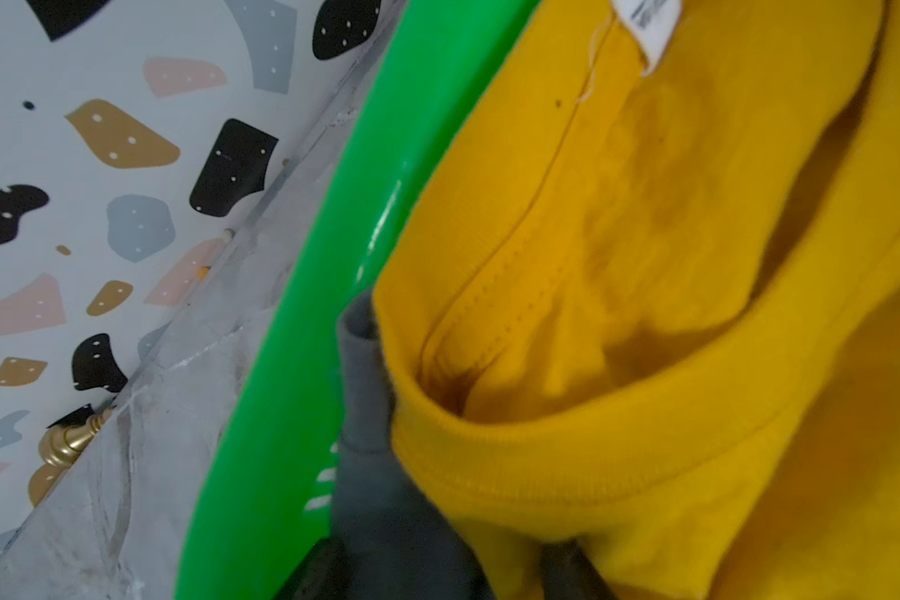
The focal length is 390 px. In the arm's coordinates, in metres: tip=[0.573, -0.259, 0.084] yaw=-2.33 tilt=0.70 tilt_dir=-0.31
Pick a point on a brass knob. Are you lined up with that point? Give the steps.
Brass knob: pixel (64, 443)
Where the gripper would land, going straight down: (501, 492)
Gap right in the image ≈ -0.289 m
Gap up in the image ≈ 0.010 m
Image right, in the arm's axes = (cos(yaw), sin(yaw)) = (cos(-2.33), sin(-2.33)) = (-0.688, -0.725)
Image up, in the arm's axes = (-sin(yaw), cos(yaw)) = (0.725, -0.688)
Move = gap right · image right + gap up · image up = -0.289 · (-0.688, -0.725) + 0.010 · (0.725, -0.688) = (0.206, 0.203) m
Goal = tip + move = (0.573, -0.259) + (0.206, 0.203) = (0.779, -0.056) m
Length of the move = √(0.206² + 0.203²) = 0.289 m
Lined up (within 0.02 m)? 0.289 ≥ 0.02, so no
